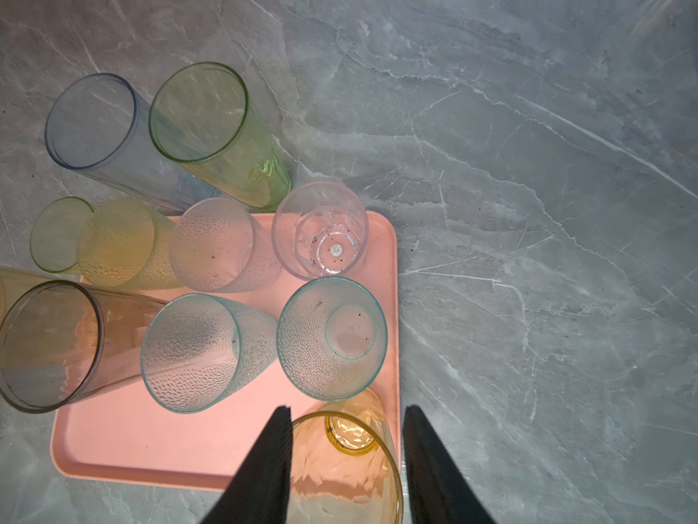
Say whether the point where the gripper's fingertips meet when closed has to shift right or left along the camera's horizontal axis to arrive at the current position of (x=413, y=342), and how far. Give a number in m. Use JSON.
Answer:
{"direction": "right", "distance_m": 0.066}

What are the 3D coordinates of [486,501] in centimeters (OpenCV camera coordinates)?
(12.9, 20.9, 27.8)

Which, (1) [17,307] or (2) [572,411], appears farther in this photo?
(2) [572,411]

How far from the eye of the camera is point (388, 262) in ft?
1.063

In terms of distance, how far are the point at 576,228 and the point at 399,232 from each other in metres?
0.187

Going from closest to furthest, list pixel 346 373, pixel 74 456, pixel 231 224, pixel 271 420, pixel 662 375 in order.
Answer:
pixel 271 420 → pixel 346 373 → pixel 231 224 → pixel 662 375 → pixel 74 456

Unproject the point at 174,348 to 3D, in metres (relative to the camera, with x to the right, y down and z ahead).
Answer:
(-0.130, 0.060, 0.222)

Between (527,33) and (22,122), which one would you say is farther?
(22,122)

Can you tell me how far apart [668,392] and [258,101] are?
537 millimetres

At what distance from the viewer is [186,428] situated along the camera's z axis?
325mm

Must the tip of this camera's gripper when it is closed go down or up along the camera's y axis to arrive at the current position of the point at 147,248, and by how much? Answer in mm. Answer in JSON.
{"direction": "up", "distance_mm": 60}

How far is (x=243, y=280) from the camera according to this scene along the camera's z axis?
252 mm

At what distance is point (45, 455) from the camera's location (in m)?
0.344

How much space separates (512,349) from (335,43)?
0.413 m

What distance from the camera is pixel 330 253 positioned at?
333 millimetres

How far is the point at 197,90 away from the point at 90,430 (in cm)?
36.4

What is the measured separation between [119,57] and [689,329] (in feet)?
2.524

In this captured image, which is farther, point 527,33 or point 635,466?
point 527,33

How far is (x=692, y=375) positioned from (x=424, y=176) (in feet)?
1.019

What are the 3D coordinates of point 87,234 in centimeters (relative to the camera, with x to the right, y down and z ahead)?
(-23.6, -2.3, 26.8)

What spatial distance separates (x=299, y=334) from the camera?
0.212 m

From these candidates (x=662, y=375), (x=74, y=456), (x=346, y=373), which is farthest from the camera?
(x=74, y=456)

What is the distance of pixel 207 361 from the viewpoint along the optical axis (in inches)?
8.56

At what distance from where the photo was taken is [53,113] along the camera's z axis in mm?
249

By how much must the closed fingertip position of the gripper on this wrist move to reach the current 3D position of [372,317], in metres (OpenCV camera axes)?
(0.014, -0.013, 0.111)

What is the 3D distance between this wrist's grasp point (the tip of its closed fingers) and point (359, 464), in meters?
0.243

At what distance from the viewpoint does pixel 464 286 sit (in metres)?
0.314
